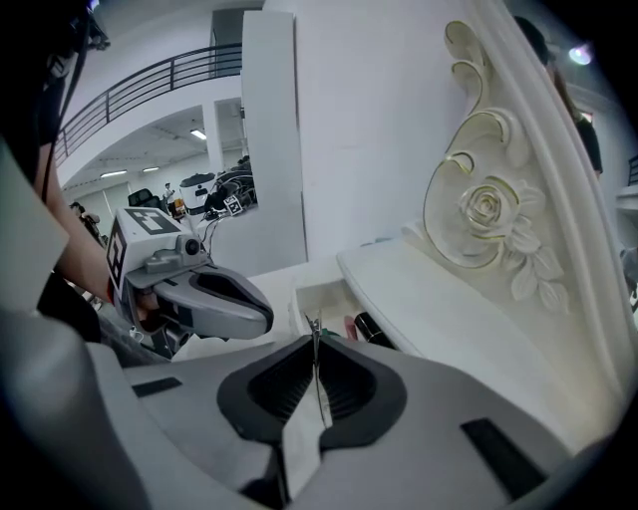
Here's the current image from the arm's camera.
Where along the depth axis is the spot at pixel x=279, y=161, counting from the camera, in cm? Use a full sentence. In camera coordinates, the spot at pixel x=279, y=161 has a depth of 67.0 centimeters.
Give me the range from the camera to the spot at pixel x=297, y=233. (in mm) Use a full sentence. The spot at pixel x=297, y=233 lies at roughly 907 millimeters from the camera.
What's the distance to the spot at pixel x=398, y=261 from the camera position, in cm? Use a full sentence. Relative to the camera, the spot at pixel x=398, y=261 sits at a depth of 19.5 centimeters.
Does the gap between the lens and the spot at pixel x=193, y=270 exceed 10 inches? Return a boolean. False
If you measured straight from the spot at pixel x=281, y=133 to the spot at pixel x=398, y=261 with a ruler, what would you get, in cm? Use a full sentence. In the real scene, the spot at pixel x=281, y=133 and the spot at pixel x=398, y=261 are separated by 78.7 centimeters, point to point.
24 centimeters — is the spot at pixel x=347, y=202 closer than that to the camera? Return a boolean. False
